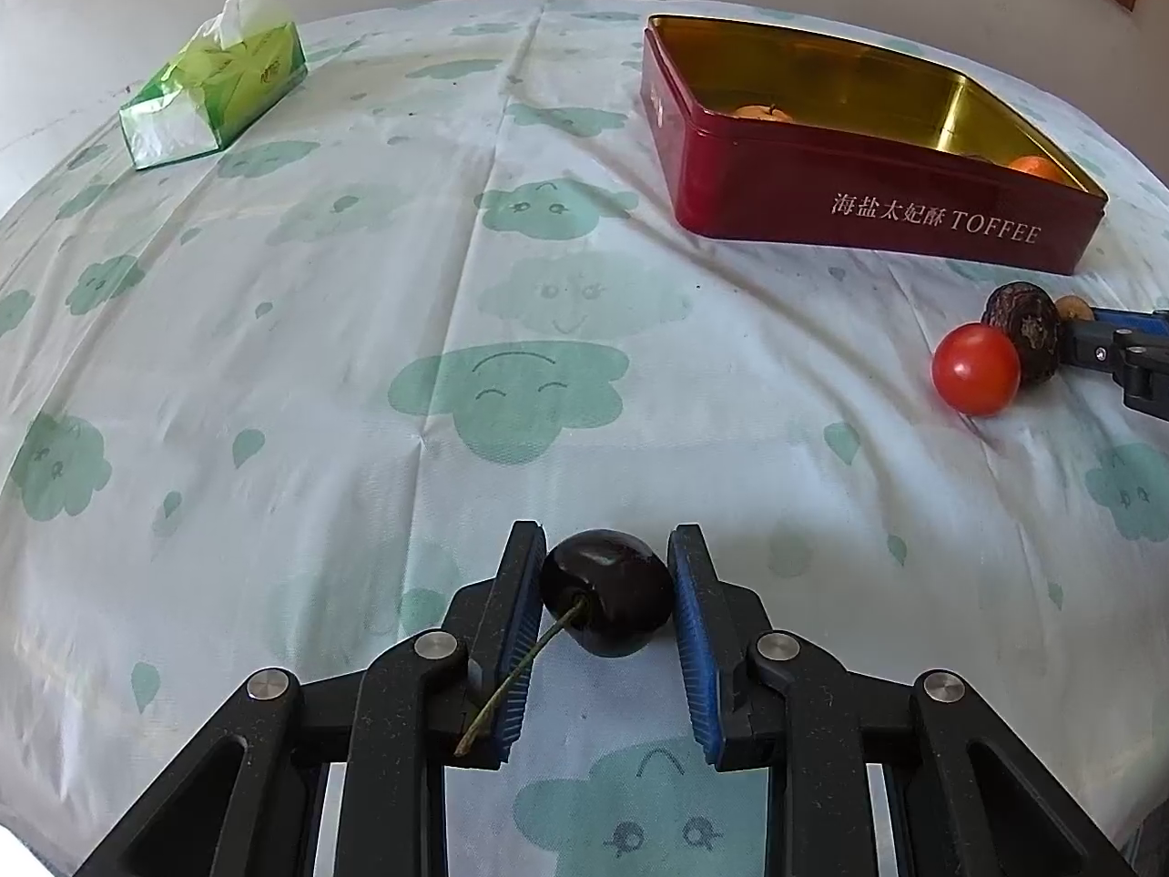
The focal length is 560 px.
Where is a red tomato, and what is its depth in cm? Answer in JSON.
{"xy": [977, 362], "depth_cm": 14.6}
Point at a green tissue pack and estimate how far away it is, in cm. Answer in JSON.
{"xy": [234, 70], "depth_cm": 27.1}
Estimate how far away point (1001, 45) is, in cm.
57.7
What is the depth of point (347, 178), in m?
0.242
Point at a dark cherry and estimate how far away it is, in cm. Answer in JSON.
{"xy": [624, 580], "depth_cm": 10.4}
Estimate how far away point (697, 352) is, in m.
0.172
